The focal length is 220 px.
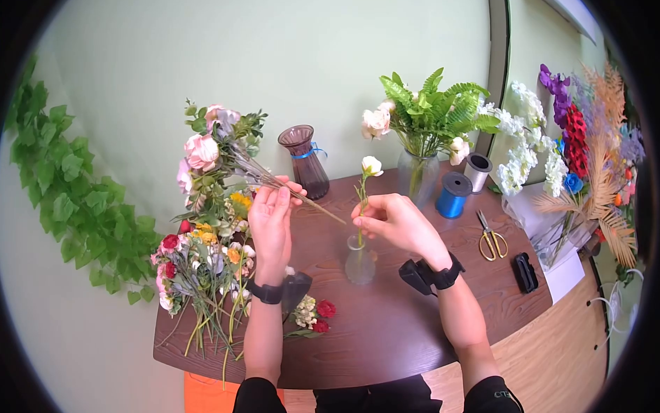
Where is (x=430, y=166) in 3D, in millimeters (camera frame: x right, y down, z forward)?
(230, -92, 449)

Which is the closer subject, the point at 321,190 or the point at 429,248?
the point at 429,248

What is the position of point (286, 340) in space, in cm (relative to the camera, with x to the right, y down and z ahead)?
(-9.3, 29.1, 39.7)

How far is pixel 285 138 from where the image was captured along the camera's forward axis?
0.564 meters

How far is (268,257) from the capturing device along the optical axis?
306mm

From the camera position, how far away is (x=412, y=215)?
0.281 meters

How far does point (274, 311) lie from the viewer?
1.072ft

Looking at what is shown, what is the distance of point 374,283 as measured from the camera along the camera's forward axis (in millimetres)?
463

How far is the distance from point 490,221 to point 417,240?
0.405 meters

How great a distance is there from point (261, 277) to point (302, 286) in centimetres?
6.9

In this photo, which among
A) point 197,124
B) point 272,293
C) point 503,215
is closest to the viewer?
point 197,124

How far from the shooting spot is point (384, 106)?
14.10 inches

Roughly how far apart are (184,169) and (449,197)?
58.6 cm

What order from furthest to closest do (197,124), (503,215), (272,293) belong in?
(503,215)
(272,293)
(197,124)

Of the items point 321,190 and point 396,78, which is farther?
point 321,190

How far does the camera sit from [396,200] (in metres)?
0.293

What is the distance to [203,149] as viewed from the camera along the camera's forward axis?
21.9 centimetres

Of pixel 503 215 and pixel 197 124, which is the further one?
pixel 503 215

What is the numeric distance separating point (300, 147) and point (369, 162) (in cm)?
26.6

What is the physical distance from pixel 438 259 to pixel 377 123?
0.240m

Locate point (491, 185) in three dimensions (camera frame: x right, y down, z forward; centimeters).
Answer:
(54.2, -7.2, 56.7)

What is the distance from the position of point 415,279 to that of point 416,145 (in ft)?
0.954

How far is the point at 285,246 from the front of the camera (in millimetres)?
333
